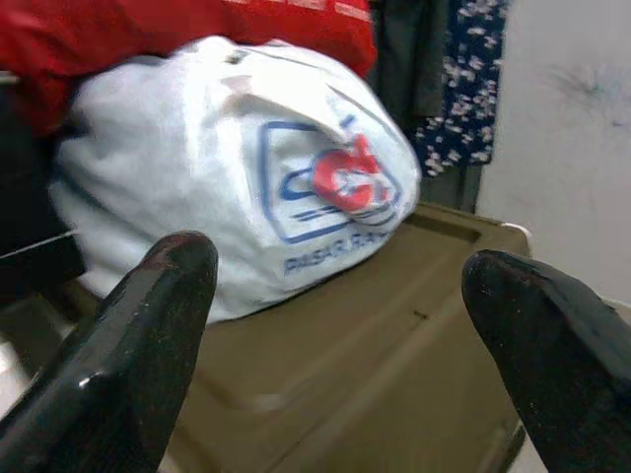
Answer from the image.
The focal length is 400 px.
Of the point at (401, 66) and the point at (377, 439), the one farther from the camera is the point at (401, 66).
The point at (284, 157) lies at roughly 31 cm from the camera.
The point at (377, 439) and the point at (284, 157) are 21 cm apart.
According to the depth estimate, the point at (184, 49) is 34 cm from the camera.
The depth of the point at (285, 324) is 32 cm.
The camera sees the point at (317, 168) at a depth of 32 cm.
